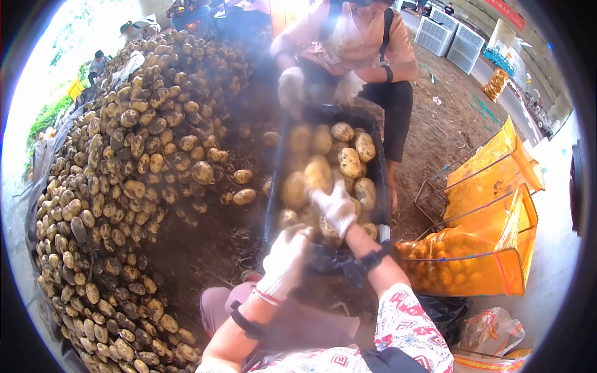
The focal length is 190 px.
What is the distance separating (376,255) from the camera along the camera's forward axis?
0.36 meters

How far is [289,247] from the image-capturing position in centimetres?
33.5

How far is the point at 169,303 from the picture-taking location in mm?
593

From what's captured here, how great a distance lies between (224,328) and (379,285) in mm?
313

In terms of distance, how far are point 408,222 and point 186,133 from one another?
3.706ft

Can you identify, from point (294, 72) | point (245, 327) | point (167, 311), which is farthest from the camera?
point (167, 311)

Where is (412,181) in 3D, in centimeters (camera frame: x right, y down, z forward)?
(58.2, -3.8, 81.0)

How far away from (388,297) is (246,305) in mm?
259

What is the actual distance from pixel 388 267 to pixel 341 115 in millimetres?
546

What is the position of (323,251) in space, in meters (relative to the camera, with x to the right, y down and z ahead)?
(0.079, 0.165, 0.489)

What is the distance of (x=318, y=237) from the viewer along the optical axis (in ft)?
1.71

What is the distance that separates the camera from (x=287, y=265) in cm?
30.8

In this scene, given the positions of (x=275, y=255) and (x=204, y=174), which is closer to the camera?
(x=275, y=255)

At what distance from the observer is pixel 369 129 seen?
70.5 cm

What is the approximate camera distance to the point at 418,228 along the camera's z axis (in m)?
0.82

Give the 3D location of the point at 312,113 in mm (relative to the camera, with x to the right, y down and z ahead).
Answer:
(68, -278, 667)

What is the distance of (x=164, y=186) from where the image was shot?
704 mm

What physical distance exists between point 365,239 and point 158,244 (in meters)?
0.85

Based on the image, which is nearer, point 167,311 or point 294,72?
point 294,72

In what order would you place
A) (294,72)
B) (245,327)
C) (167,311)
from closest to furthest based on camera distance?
(245,327) → (294,72) → (167,311)

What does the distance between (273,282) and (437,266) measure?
57.1 centimetres

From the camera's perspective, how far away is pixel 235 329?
9.92 inches
